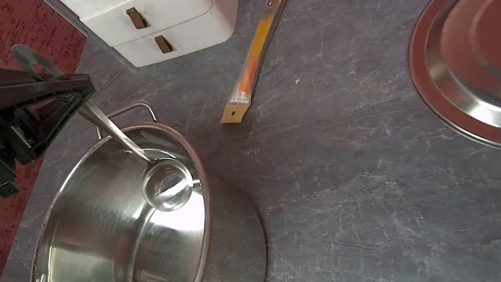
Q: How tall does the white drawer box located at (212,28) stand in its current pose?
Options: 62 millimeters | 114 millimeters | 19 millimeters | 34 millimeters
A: 62 millimeters
